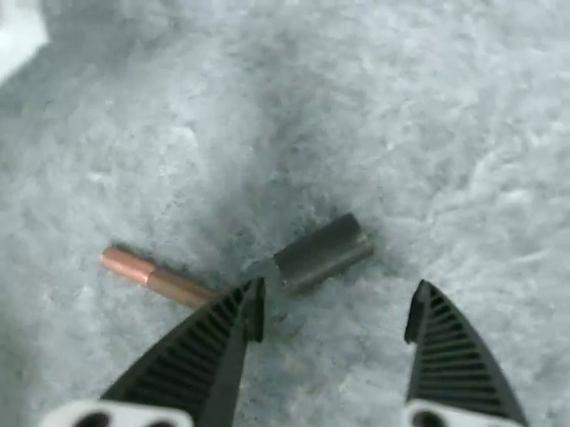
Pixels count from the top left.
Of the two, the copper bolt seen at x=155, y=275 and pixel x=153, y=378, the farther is the copper bolt seen at x=155, y=275.
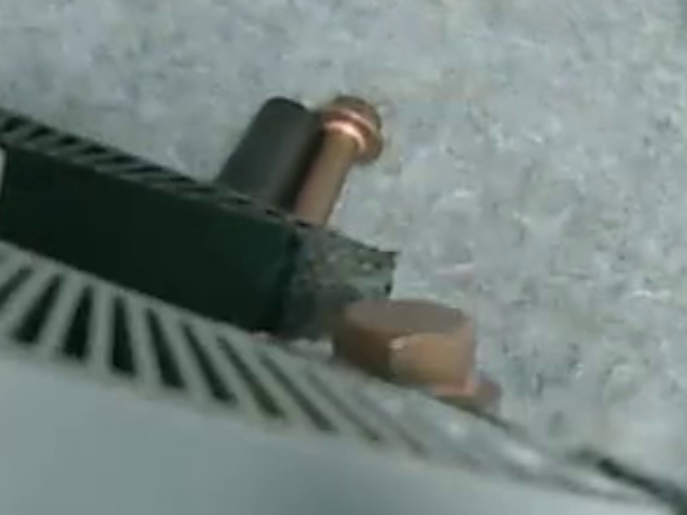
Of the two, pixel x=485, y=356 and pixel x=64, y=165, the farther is pixel x=485, y=356.
